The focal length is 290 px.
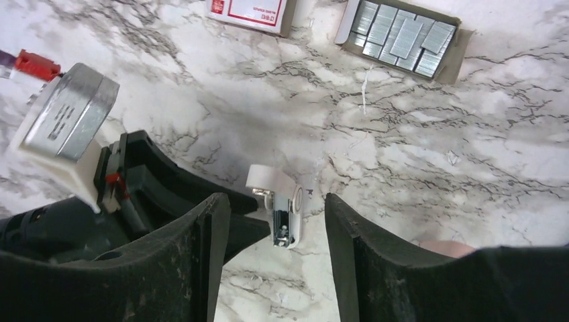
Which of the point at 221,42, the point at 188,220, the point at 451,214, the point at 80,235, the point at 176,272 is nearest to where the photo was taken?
the point at 176,272

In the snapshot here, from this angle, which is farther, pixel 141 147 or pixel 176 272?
pixel 141 147

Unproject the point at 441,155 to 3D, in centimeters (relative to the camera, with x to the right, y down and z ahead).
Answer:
(11.6, -0.5, 21.6)

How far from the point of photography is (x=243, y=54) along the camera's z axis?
24.7cm

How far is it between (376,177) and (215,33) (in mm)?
183

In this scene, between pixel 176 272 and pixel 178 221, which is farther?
pixel 178 221

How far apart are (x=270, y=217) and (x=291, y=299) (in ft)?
0.296

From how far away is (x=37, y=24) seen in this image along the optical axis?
31.2 cm

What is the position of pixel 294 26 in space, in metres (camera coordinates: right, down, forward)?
(0.007, -0.107, 0.228)

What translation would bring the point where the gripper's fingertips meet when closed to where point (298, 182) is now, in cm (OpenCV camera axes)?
(1.6, -0.2, 11.0)

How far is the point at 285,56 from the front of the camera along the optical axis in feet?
0.774

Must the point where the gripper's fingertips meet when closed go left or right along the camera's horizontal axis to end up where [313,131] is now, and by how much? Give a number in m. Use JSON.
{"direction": "right", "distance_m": 0.028}

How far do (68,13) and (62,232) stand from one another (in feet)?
0.809

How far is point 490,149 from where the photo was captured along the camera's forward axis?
205mm

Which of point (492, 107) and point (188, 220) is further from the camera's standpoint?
point (492, 107)

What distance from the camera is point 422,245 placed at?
216 millimetres

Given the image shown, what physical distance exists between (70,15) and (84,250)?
0.838 ft

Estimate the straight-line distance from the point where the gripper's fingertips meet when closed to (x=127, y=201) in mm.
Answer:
94

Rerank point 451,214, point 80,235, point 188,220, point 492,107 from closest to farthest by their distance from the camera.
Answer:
point 188,220, point 80,235, point 492,107, point 451,214

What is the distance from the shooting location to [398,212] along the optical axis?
0.237m

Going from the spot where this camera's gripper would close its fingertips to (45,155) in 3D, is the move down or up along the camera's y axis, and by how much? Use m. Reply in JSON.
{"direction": "up", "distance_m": 0.022}

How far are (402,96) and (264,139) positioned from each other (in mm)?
119

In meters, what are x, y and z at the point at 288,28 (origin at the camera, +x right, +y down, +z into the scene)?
(0.001, -0.104, 0.225)

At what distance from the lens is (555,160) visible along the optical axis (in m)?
0.195

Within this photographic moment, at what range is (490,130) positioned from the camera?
20.2cm

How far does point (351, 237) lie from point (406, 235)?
17.7 centimetres

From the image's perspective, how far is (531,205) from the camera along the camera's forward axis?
8.09 inches
